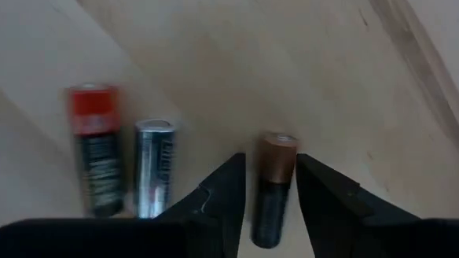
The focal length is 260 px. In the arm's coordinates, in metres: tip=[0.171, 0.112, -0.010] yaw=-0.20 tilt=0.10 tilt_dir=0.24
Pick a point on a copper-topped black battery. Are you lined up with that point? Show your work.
Copper-topped black battery: pixel (273, 181)
Spot straight below the gripper: (272, 161)
Offset right in the picture ≈ -0.001 m
Offset up in the picture ≈ -0.005 m
Picture right, in the arm's axes = (cos(yaw), sin(yaw)) = (cos(-0.20), sin(-0.20)) = (0.980, -0.199)
Picture up, in the arm's axes = (-sin(yaw), cos(yaw)) = (0.199, 0.980)
Move = offset right × picture right + offset up × picture up = -0.001 × (0.980, -0.199) + (-0.005) × (0.199, 0.980) = (-0.002, -0.005) m
New position = tip + move = (0.171, 0.112) + (-0.002, -0.005) = (0.169, 0.107) m
Length of the move = √((-0.002)² + (-0.005)²) = 0.005 m
Lined up (within 0.02 m)? 0.005 < 0.02, so yes
